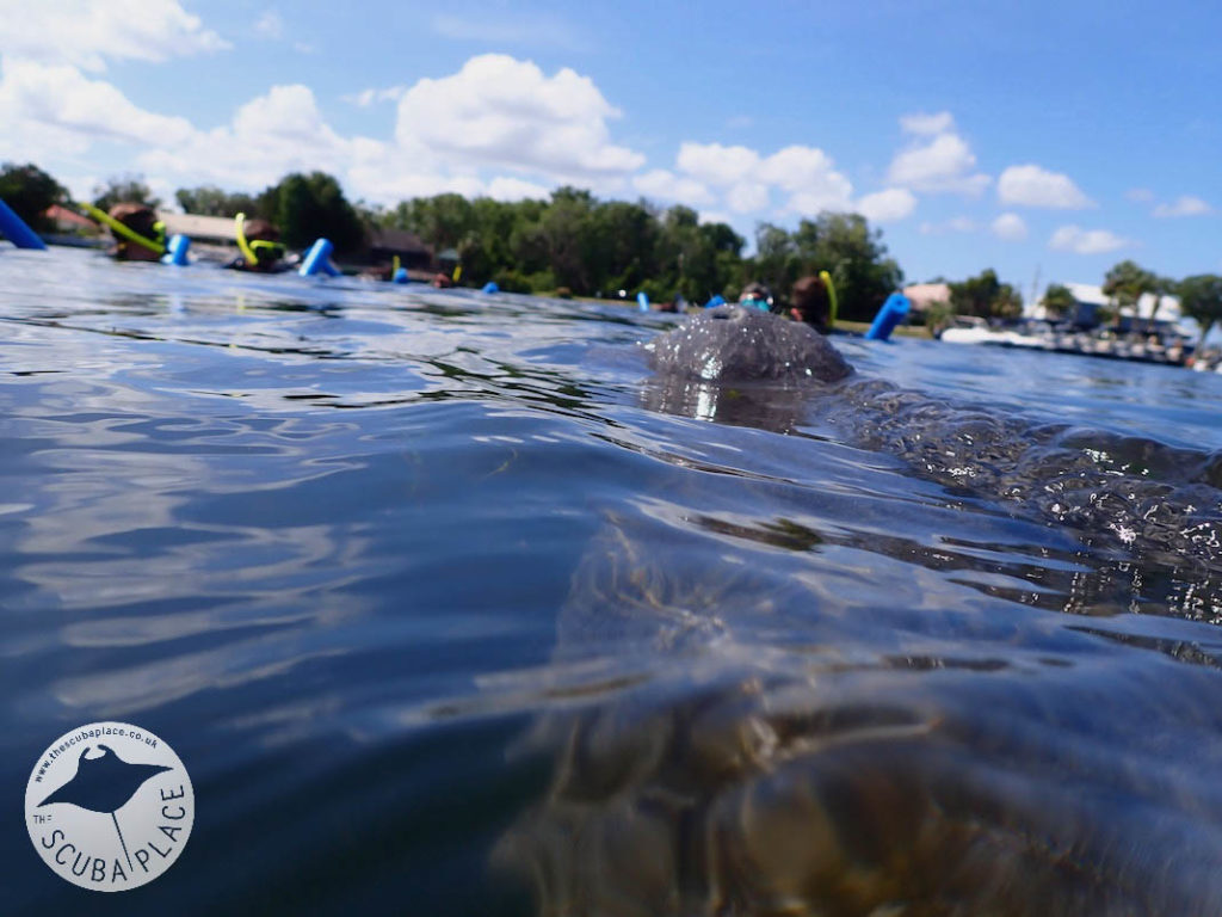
Estimate the distance between the camera and the snorkel tube near (122,229). Answer in feet. Just the number.
Answer:
11.9
